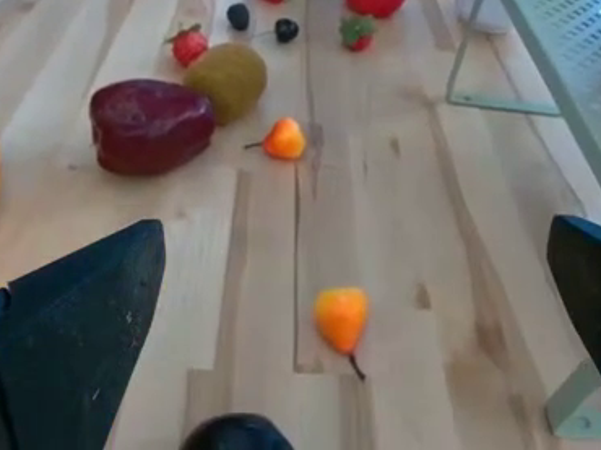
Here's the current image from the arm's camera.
1. Do we move right or left to line up with the dark fruit at <285, 28>?
(A) right (B) left
B
2. how far is the dark fruit at <285, 28> in front of gripper along the direction its pointing
(A) 77.0 cm (B) 44.6 cm (C) 133.0 cm
B
